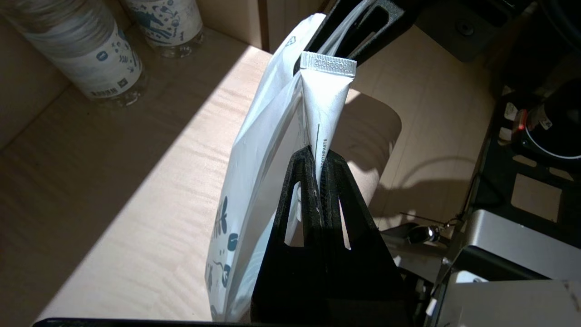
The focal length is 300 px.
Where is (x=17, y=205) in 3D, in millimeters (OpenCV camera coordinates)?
(-261, 35, 280)

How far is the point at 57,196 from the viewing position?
0.932 ft

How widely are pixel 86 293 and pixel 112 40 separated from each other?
0.22 m

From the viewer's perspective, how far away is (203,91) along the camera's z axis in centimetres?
33.5

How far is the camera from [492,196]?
0.39m

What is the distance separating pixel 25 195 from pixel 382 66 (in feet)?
4.21

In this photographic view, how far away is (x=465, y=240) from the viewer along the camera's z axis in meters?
0.37

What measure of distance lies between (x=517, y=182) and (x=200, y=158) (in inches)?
16.36

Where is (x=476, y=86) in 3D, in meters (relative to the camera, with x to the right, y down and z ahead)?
(0.812, -0.359, 1.279)

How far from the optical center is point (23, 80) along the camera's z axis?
0.29 metres

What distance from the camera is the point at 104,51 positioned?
0.26 m

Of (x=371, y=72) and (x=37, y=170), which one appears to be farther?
(x=371, y=72)

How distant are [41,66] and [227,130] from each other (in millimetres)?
199

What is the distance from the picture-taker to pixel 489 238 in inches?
14.27

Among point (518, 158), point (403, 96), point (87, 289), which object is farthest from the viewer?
point (403, 96)

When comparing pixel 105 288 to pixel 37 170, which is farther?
pixel 37 170

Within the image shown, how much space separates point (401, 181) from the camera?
42.84 inches

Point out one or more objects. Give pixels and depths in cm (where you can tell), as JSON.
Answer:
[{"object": "white toothpaste tube", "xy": [324, 100]}, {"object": "printed bag", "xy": [253, 182], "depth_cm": 14.1}]
